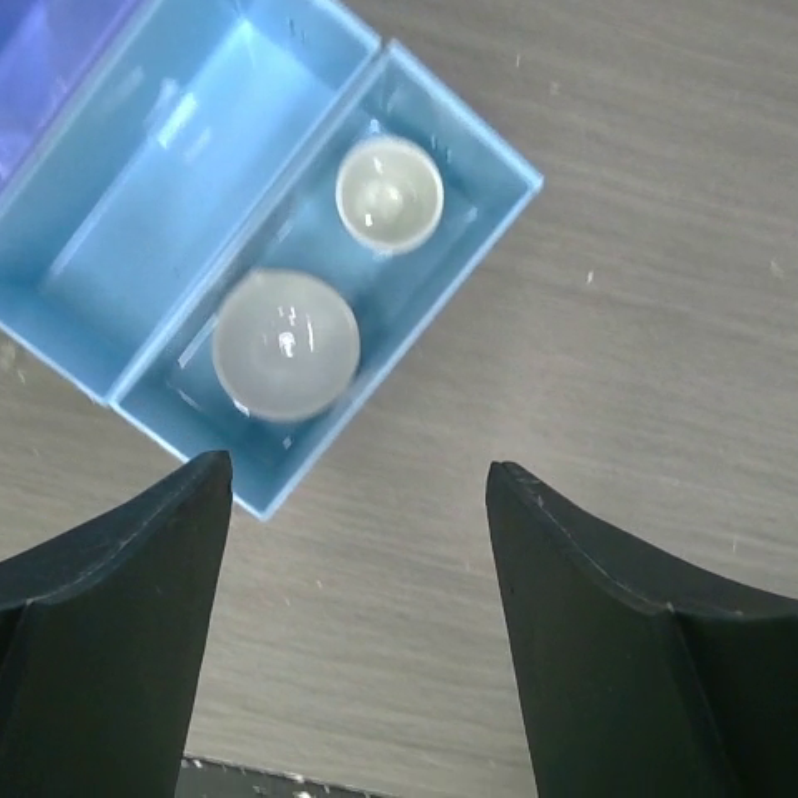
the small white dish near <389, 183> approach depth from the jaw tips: 16.4 centimeters
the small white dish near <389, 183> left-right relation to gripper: right
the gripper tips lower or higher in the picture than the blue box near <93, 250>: lower
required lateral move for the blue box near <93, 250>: left
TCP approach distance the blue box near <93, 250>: 16.4 centimeters
